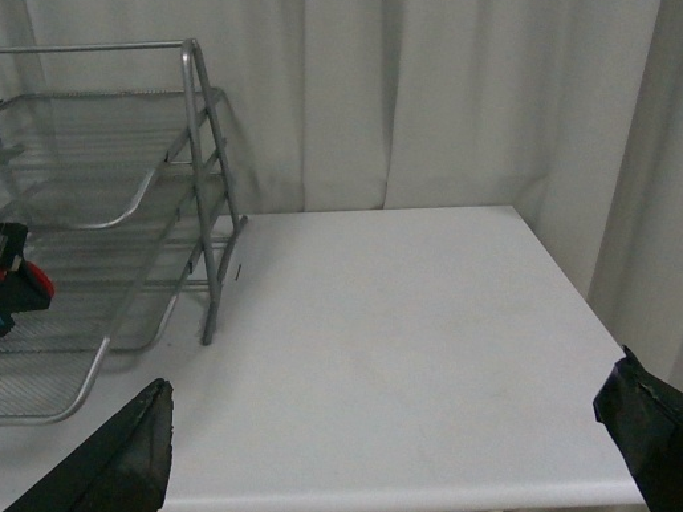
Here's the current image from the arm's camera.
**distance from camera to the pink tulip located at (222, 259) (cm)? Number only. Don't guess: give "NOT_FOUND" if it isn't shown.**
NOT_FOUND

